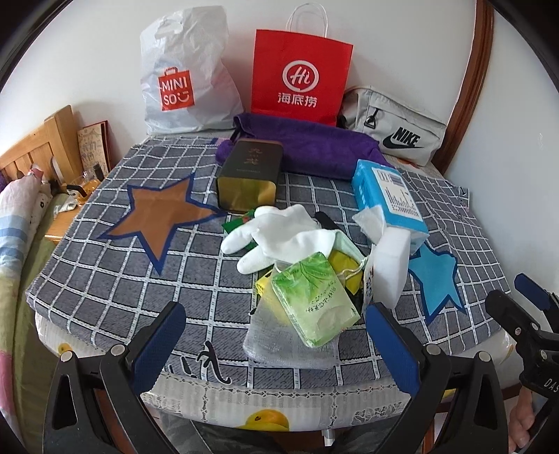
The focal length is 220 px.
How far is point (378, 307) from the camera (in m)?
0.097
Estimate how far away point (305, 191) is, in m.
0.347
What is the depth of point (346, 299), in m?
0.180
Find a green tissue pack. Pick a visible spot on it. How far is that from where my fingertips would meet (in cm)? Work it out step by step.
Where the fingertips would meet: pixel (275, 298), depth ≈ 13.1 cm
Green tissue pack: pixel (316, 297), depth ≈ 17.6 cm
Ahead = object depth - fingertip depth = 17.6 - 13.1 = 4.5 cm
Right of the fingertips ≈ 3.4 cm
Down from the fingertips ≈ 1.1 cm
Straight-line distance = √(ahead² + right² + down²) = √(4.5² + 3.4² + 1.1²) = 5.7 cm
